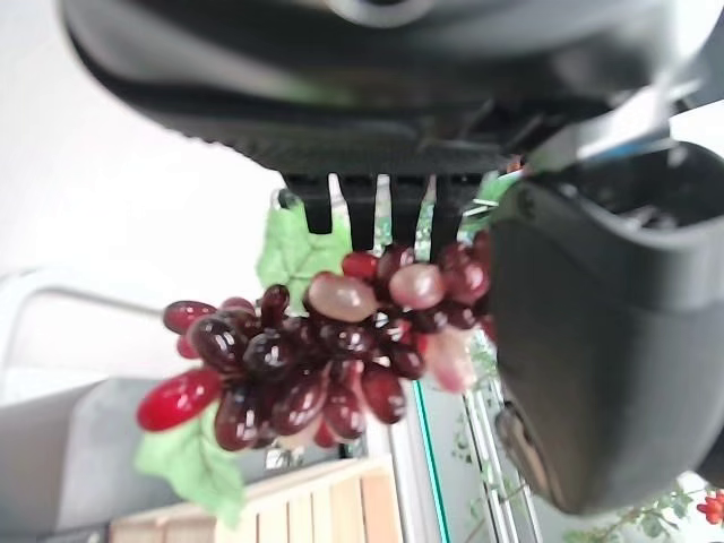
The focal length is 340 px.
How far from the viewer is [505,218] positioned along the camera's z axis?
66mm

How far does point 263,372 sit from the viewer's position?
122 millimetres

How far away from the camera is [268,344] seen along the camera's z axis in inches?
4.81

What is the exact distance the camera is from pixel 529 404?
0.231ft

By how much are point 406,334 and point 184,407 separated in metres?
0.08

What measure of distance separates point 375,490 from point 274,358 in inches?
23.67

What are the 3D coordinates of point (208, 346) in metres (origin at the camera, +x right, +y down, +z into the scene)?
(-0.060, 0.023, 0.122)

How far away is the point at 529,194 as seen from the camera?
0.06 meters

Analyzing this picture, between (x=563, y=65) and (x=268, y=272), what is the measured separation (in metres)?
0.16

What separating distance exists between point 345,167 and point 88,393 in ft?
1.35

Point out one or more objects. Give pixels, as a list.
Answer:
- red grapes (318,363)

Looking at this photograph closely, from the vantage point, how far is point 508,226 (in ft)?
0.21

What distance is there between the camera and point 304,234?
171mm

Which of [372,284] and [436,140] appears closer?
[436,140]

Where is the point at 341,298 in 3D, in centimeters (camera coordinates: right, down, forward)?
(-1.4, 0.6, 13.1)

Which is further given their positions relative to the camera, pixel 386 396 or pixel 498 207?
pixel 386 396

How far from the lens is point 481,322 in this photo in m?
0.13
